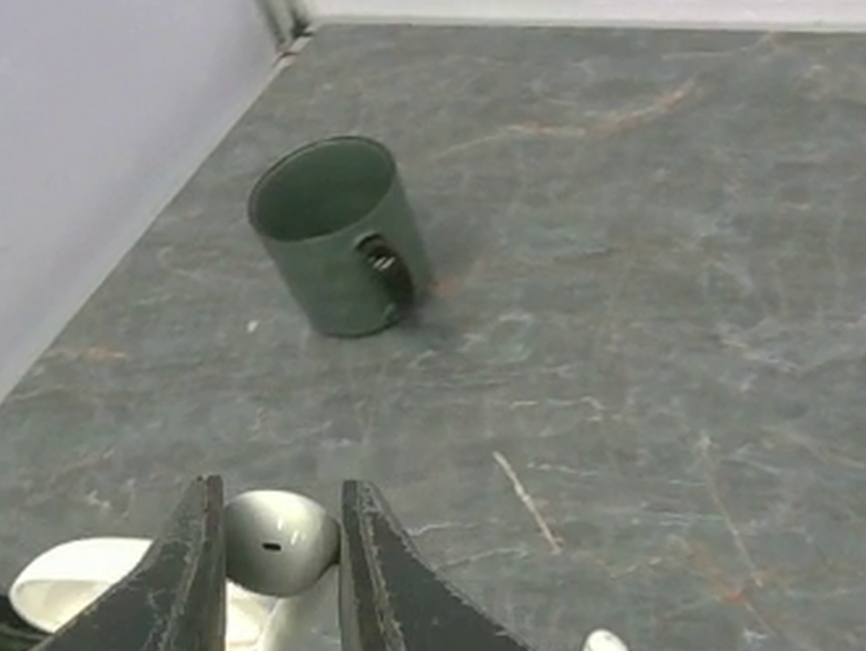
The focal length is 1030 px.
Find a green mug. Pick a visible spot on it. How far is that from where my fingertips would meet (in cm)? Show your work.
Where the fingertips would meet: pixel (288, 508), depth ≈ 14.9 cm
Green mug: pixel (316, 242), depth ≈ 56.1 cm
Ahead = object depth − fingertip depth = 56.1 − 14.9 = 41.2 cm
Right of the fingertips ≈ 1.0 cm
Down from the fingertips ≈ -8.7 cm
Total distance = √(ahead² + right² + down²) = √(41.2² + 1.0² + (-8.7)²) = 42.1 cm
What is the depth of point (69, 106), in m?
0.79
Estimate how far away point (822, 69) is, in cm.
63.5
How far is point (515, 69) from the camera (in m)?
0.75
